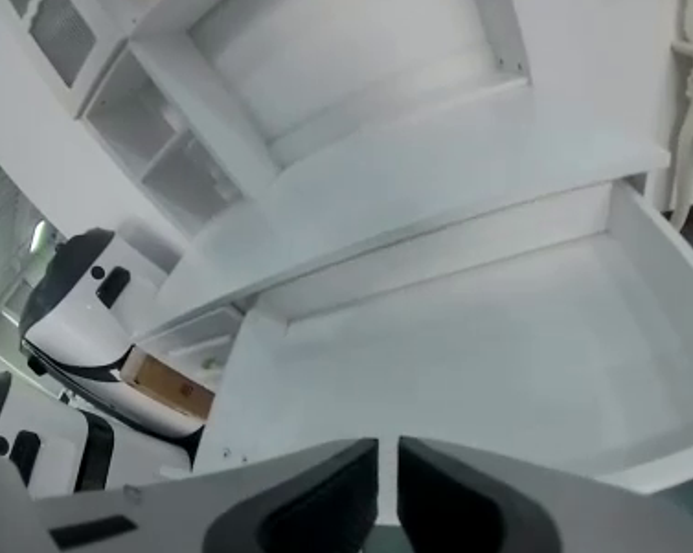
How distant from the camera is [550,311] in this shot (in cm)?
26.0

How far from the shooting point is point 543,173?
0.24m

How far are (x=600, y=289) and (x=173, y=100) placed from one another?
0.85 m

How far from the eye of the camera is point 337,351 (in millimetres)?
395

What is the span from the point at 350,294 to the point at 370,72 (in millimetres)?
612

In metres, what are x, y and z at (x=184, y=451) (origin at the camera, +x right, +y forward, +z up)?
(-0.727, 1.004, -0.732)

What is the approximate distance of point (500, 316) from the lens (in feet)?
0.96

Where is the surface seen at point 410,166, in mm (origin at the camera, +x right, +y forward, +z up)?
(93, 396, 166)

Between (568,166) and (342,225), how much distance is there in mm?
275

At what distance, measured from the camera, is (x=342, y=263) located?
38.4cm

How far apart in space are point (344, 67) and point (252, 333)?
0.69m

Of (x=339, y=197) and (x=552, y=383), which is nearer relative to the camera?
(x=552, y=383)

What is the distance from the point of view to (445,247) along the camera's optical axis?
1.133 feet

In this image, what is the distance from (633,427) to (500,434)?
0.408ft

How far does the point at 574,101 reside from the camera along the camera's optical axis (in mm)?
310

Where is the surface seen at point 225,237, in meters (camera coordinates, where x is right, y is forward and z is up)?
(-0.291, 0.652, 0.094)

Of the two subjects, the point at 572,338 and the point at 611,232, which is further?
the point at 611,232

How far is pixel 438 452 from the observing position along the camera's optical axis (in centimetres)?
8.1

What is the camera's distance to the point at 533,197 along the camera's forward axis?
23.6 centimetres

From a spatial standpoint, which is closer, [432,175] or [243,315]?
[432,175]

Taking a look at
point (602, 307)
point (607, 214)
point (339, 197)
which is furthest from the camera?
point (339, 197)

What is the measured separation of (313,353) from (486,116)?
485mm

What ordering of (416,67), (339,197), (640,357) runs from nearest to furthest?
(640,357) → (339,197) → (416,67)
